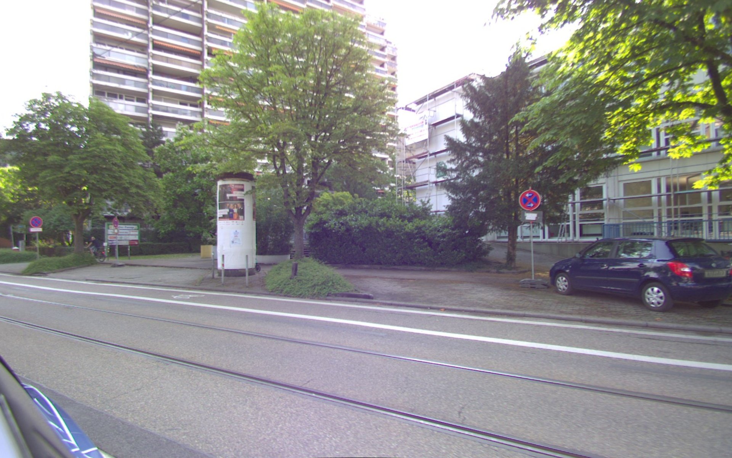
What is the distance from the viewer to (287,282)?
37.5 ft

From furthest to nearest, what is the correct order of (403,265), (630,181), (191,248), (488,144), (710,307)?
(191,248) → (630,181) → (403,265) → (488,144) → (710,307)

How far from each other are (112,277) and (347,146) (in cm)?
1108

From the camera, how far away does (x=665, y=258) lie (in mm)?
7839

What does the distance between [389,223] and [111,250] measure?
21.8m

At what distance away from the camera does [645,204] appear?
60.7 ft

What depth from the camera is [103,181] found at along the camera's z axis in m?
21.7

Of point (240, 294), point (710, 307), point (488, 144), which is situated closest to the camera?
point (710, 307)

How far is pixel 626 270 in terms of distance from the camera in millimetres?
8641

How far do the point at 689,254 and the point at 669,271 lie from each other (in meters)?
0.51

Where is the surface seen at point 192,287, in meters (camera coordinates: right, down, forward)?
(-5.45, 1.90, 12.35)

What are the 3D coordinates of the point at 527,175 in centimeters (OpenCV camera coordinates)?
(575, -175, 1307)

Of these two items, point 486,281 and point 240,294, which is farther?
point 486,281

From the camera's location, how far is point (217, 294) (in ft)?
34.4

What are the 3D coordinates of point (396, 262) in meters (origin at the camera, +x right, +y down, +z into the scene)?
(1.63, 1.54, 17.19)

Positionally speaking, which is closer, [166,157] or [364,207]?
[364,207]

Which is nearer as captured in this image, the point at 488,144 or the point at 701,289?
the point at 701,289

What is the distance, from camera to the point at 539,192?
13.1m

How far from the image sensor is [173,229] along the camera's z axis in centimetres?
3891

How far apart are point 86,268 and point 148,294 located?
541 inches

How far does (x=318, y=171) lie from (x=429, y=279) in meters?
5.49

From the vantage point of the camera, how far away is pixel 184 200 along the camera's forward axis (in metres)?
33.8

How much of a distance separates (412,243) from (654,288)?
30.9ft
